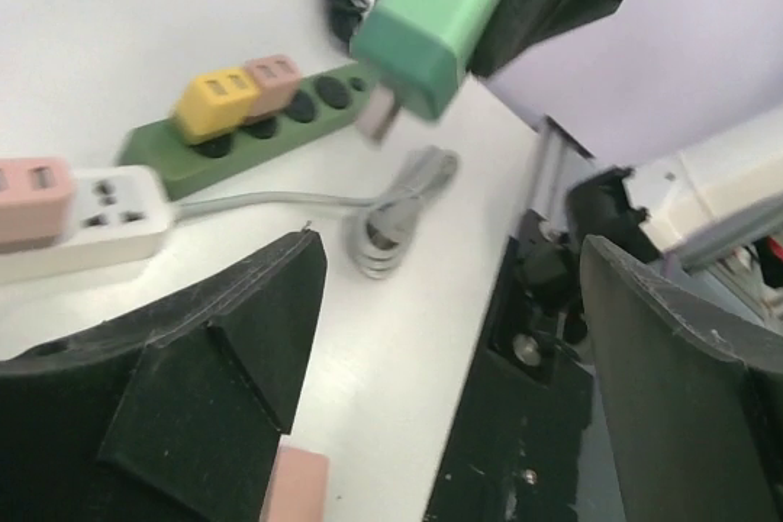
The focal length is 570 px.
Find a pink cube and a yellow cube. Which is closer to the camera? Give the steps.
Pink cube: pixel (270, 76), depth ~ 39.1 cm
Yellow cube: pixel (216, 102), depth ~ 34.9 cm
Comparison: 34.9 < 39.1
Closer to the camera: yellow cube
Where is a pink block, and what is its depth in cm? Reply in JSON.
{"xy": [31, 189], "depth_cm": 25.3}
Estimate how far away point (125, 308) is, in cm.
32.1
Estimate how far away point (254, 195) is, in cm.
41.2
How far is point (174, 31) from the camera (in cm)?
46.0
